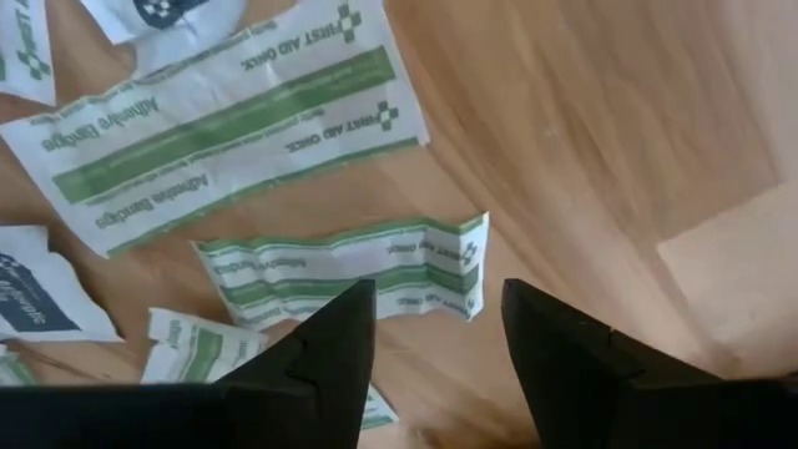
- Sorting objects by depth in ascending order, with depth measured from the camera, which comes last, the green strip at <362, 72> or the packet at <51, 312>?
[A] the packet [B] the green strip
- [A] the packet
- If the image were flipped so that up becomes down, which side of the green-and-white strip at <287, 105> would the packet at <51, 312> be on, right or left?
[A] left [B] right
- [A] left
- Numbering the items starting from the image's left edge, which gets number 1, the green-and-white strip at <287, 105> or the packet at <51, 312>?
[A] the green-and-white strip [B] the packet
- [B] the packet
- Consider two claims. First: the packet at <51, 312> is farther from the lens than the green strip at <362, 72>. Second: the green strip at <362, 72> is farther from the lens than the packet at <51, 312>. Which one is wrong, the second claim or the first claim?
[A] the first claim [B] the second claim
- [B] the second claim
